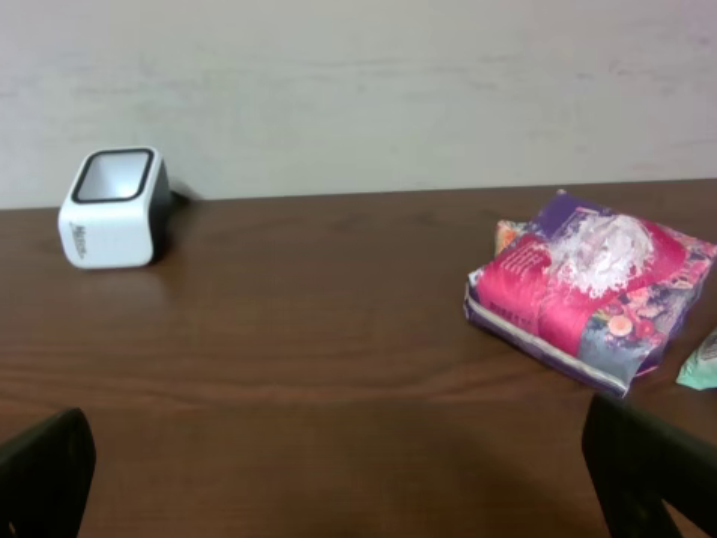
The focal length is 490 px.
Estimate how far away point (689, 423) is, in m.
0.291
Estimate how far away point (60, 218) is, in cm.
45.7
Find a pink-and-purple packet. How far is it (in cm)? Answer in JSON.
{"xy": [583, 293], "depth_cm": 31.1}
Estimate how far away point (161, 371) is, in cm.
35.5
